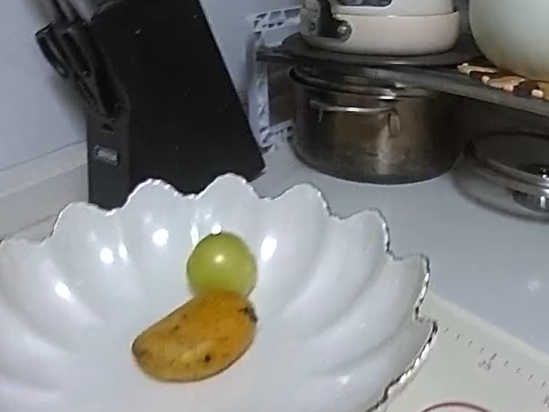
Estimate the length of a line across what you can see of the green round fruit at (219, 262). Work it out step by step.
True span ≈ 4.6 cm
Edges: (188, 261), (256, 265)
Span in pixels = √((256 − 188)² + (265 − 261)²) = 68 px
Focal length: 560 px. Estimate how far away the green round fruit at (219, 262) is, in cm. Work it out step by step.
Depth = focal length × true span / span in pixels = 560 × 4.6 / 68 = 37.9 cm
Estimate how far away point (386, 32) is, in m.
0.489
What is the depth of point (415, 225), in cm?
49.7
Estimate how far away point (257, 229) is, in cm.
40.7
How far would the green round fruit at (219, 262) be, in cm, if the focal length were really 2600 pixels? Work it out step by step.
Depth = focal length × true span / span in pixels = 2600 × 4.6 / 68 = 175.9 cm
